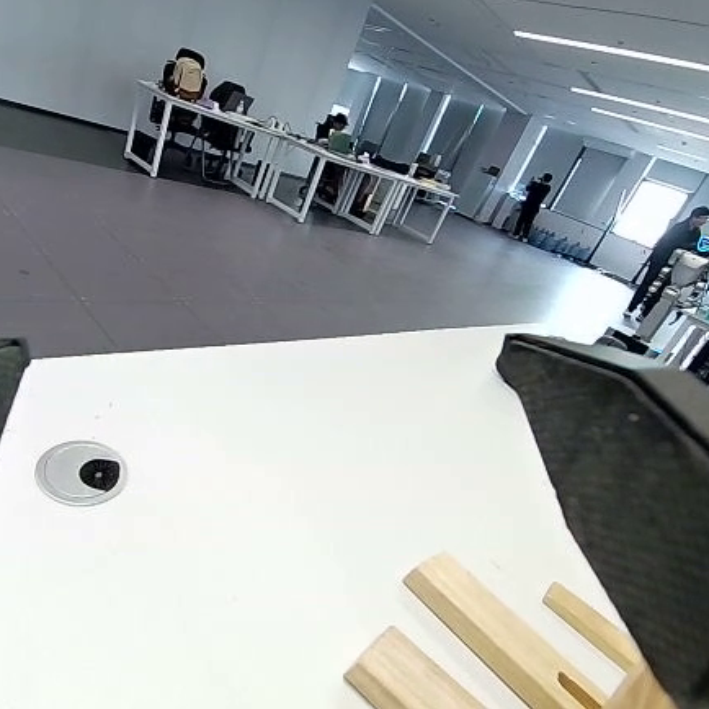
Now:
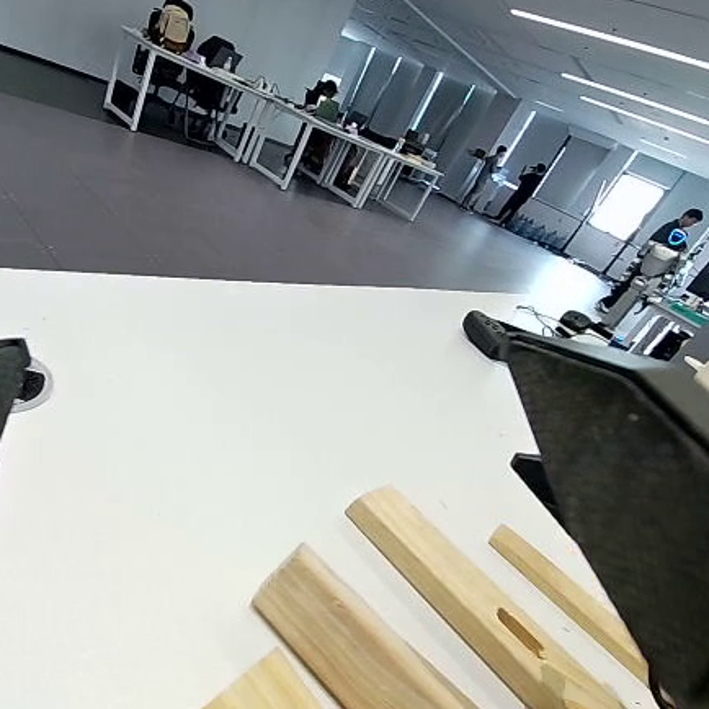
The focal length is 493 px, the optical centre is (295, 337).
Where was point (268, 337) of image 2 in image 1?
[310, 398]
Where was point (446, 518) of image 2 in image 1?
[499, 578]
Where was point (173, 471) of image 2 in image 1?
[240, 551]
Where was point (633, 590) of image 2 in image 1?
on the gripper
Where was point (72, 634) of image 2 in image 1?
out of view
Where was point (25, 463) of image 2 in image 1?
[112, 556]
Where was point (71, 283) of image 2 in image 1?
[128, 365]
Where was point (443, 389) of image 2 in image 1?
[482, 436]
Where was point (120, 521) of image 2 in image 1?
[199, 609]
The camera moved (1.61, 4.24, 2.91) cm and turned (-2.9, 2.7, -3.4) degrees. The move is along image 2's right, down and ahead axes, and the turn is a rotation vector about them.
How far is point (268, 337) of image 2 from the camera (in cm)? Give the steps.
Same point in image 1: (310, 398)
Lens distortion: small
Without the rotation = (310, 398) rotated by (2.9, -2.7, 3.4) degrees = (284, 373)
Parallax in y = 373 - 337 = 36 px
Pixels from centre = 373 - 337 = 36 px
Depth = (focal length × move down - pixels from centre × move ahead) / parallax = (493 × 4.24 - 36 × 2.91) / 36 = (2090.32 - 104.76) / 36 = 1985.56 / 36 = 55.2 cm
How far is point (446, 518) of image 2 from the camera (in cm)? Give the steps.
Same point in image 1: (499, 578)
Lens distortion: small
Without the rotation = (499, 578) rotated by (2.9, -2.7, 3.4) degrees = (455, 554)
Parallax in y = 554 - 518 = 36 px
Pixels from centre = 554 - 337 = 217 px
Depth = (focal length × move down - pixels from centre × move ahead) / parallax = (493 × 4.24 - 217 × 2.91) / 36 = (2090.32 - 631.47) / 36 = 1458.85 / 36 = 40.5 cm
